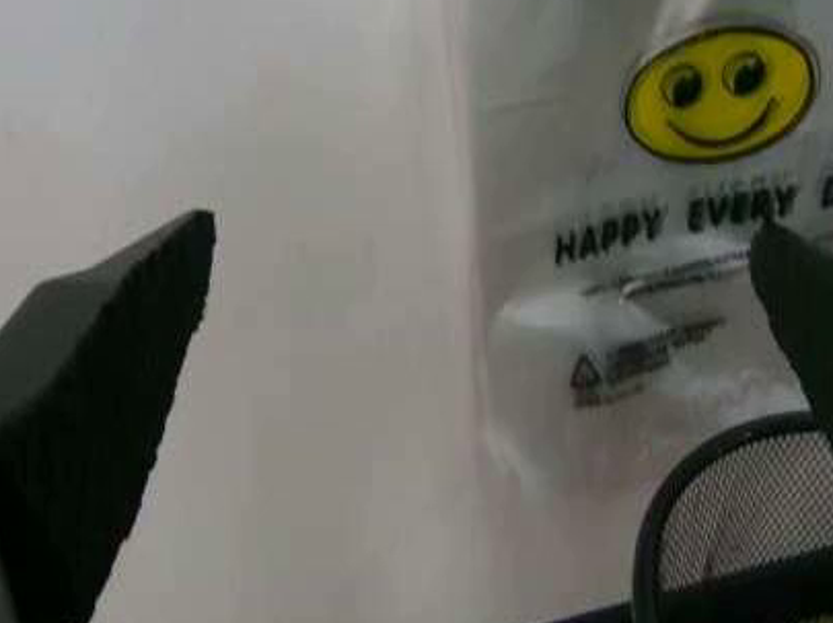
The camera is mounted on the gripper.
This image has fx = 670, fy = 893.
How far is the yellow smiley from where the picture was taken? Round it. 16in
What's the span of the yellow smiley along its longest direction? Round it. 4in
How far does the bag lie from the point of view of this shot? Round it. 15in
